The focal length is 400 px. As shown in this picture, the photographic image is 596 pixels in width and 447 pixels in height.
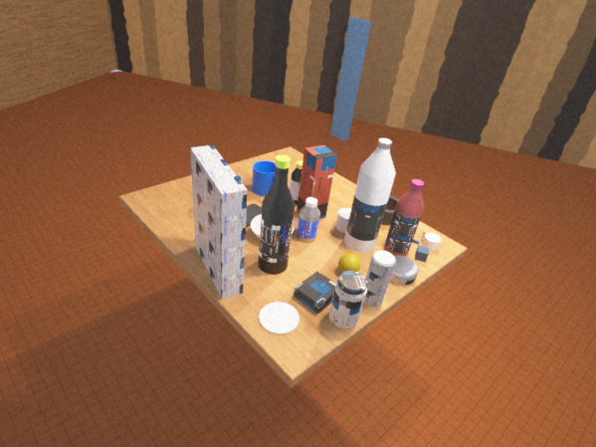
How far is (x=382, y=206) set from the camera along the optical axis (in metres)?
1.029

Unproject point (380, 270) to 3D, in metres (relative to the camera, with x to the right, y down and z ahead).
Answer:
(0.180, 0.102, 0.874)

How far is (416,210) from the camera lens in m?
1.020

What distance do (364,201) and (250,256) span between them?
0.327 m

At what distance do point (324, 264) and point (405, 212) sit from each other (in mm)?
246

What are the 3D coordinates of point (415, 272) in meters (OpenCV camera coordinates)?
(0.295, 0.123, 1.009)

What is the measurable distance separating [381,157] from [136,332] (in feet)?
4.657

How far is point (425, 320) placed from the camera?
6.786 feet

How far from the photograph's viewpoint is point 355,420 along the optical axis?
1.587 m

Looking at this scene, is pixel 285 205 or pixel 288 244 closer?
pixel 285 205

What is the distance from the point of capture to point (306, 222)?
1.074m

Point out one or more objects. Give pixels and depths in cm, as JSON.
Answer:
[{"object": "box", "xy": [219, 219], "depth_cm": 79.5}, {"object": "can", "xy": [404, 271], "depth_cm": 100.7}, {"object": "bottle", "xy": [405, 220], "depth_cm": 103.9}, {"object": "mug", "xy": [262, 178], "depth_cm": 125.2}]

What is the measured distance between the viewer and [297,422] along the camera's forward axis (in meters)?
1.554

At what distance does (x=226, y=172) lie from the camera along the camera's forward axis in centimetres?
81.4

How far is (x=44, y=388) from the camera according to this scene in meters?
1.551

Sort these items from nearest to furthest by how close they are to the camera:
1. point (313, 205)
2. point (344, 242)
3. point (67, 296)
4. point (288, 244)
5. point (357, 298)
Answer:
point (357, 298), point (288, 244), point (313, 205), point (344, 242), point (67, 296)

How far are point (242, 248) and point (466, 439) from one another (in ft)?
4.363

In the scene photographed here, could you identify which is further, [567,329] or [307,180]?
[567,329]
